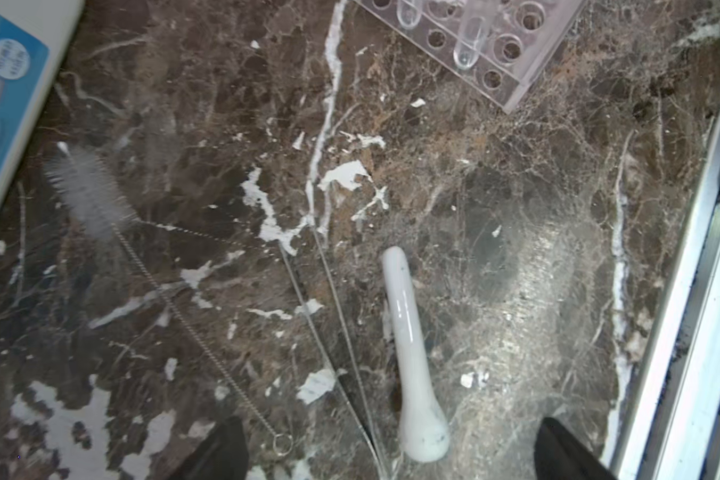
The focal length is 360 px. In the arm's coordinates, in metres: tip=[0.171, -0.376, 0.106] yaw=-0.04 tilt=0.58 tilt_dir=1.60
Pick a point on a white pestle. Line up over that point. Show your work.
White pestle: pixel (409, 346)
Where the gripper would land: (392, 355)
Gap right in the image ≈ 0.009 m
Gap up in the image ≈ 0.007 m
Image right, in the arm's axes = (cos(yaw), sin(yaw)) = (cos(-0.04), sin(-0.04)) = (0.999, -0.040)
Image up, in the arm's axes = (-sin(yaw), cos(yaw)) = (0.040, 0.999)
Move = gap right × image right + gap up × image up = 0.009 × (0.999, -0.040) + 0.007 × (0.040, 0.999) = (0.009, 0.007) m
Target = tip + move = (0.171, -0.376) + (0.009, 0.007) = (0.180, -0.369) m
Length of the move = √(0.009² + 0.007²) = 0.011 m
Lined up before the move (within 0.02 m)? 0.011 < 0.02, so yes
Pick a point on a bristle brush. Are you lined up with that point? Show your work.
Bristle brush: pixel (91, 194)
Where the gripper would land: (392, 355)
Gap right in the image ≈ -0.171 m
Gap up in the image ≈ 0.083 m
Image right, in the arm's axes = (cos(yaw), sin(yaw)) = (cos(-0.04), sin(-0.04)) = (0.999, -0.040)
Image up, in the arm's axes = (-sin(yaw), cos(yaw)) = (0.040, 0.999)
Move = gap right × image right + gap up × image up = -0.171 × (0.999, -0.040) + 0.083 × (0.040, 0.999) = (-0.168, 0.090) m
Target = tip + move = (0.171, -0.376) + (-0.168, 0.090) = (0.003, -0.286) m
Length of the move = √((-0.168)² + 0.090²) = 0.191 m
Lined up (within 0.02 m)? 0.191 ≥ 0.02, so no
